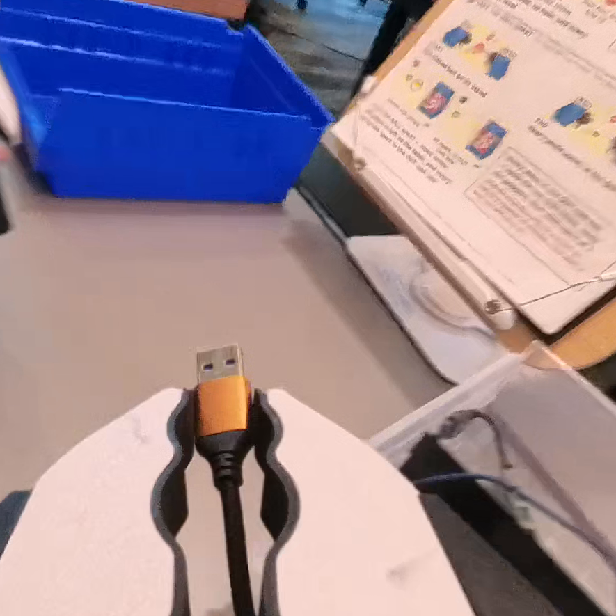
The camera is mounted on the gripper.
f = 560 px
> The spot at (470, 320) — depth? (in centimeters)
64.3 centimeters or so.
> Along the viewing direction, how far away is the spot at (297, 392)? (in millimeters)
Estimated at 469 millimeters.
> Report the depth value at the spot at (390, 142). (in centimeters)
I'd estimate 57.1 centimeters.
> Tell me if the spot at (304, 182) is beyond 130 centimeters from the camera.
Nope
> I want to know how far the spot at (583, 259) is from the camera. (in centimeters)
That's 47.1 centimeters.
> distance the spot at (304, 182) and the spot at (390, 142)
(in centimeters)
Roughly 20.0 centimeters in a straight line.
